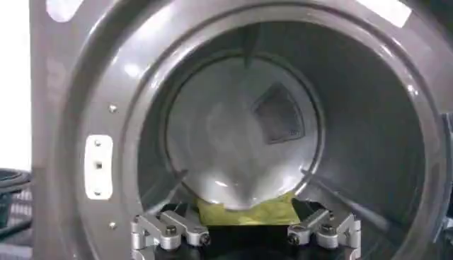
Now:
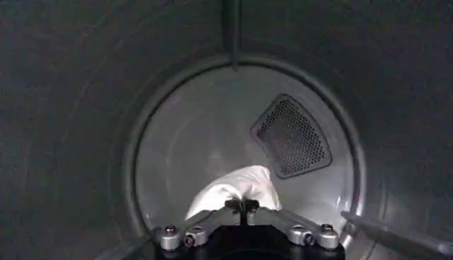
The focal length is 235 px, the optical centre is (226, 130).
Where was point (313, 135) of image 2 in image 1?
[294, 115]
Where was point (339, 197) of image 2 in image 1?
[303, 160]
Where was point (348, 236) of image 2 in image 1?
[305, 183]
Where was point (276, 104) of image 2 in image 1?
[272, 89]
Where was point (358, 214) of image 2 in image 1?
[313, 172]
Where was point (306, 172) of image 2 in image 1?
[285, 140]
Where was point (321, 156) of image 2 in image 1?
[297, 131]
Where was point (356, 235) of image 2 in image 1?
[309, 183]
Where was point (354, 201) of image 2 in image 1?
[313, 163]
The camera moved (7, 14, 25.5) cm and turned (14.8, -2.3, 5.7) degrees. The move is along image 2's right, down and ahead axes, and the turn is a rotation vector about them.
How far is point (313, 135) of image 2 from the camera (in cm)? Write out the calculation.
In image 1: (294, 115)
Lens distortion: small
Without the rotation = (294, 115) rotated by (-14.8, 2.3, -5.7) degrees = (307, 169)
Parallax in y = 169 - 135 = 34 px
Pixels from centre = 169 - 130 = 39 px
Depth = (focal length × move down - pixels from centre × move ahead) / parallax = (235 × 14 - 39 × 25.5) / 34 = (3290 - 994.5) / 34 = 2295.5 / 34 = 67.5 cm
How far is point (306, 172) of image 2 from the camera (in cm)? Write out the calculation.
In image 1: (285, 140)
Lens distortion: small
Without the rotation = (285, 140) rotated by (-14.8, 2.3, -5.7) degrees = (302, 196)
Parallax in y = 196 - 172 = 24 px
Pixels from centre = 196 - 130 = 66 px
Depth = (focal length × move down - pixels from centre × move ahead) / parallax = (235 × 14 - 66 × 25.5) / 24 = (3290 - 1683) / 24 = 1607 / 24 = 67.0 cm
